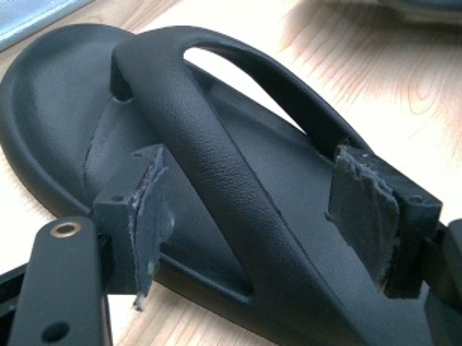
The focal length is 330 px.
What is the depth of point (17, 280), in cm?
6.6
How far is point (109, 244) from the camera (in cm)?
7.2
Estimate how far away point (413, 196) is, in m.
0.074
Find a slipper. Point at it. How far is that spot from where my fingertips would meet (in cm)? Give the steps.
Where the fingertips would meet: pixel (244, 187), depth ≈ 11.4 cm
Slipper: pixel (104, 97), depth ≈ 17.6 cm
Ahead = object depth − fingertip depth = 17.6 − 11.4 = 6.2 cm
Right of the fingertips ≈ -7.0 cm
Down from the fingertips ≈ -4.5 cm
Distance = √(ahead² + right² + down²) = √(6.2² + (-7.0)² + (-4.5)²) = 10.4 cm
